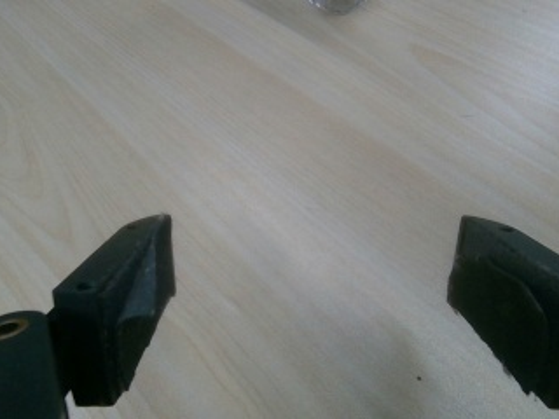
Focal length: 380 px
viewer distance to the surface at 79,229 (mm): 164
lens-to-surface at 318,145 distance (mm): 177
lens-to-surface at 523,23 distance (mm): 210
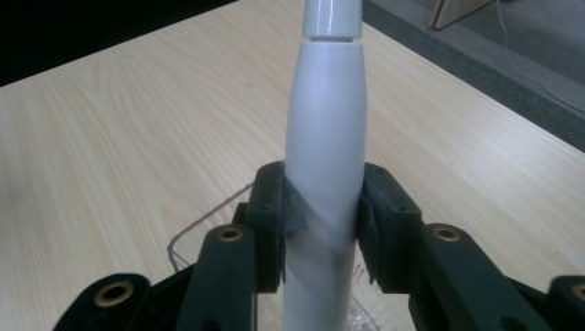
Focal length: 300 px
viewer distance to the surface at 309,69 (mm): 82
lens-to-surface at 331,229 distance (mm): 88
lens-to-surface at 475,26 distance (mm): 1280
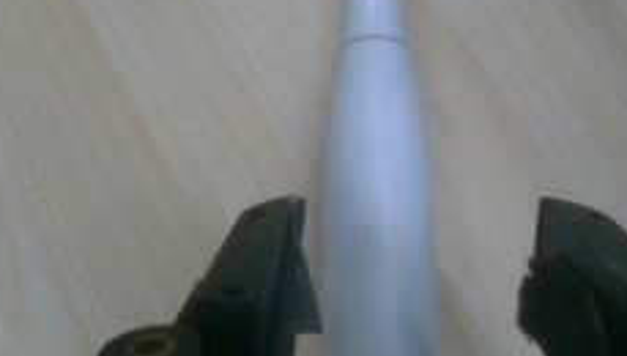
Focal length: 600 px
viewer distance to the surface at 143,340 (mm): 69
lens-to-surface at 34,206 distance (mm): 150
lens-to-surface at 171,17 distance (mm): 160
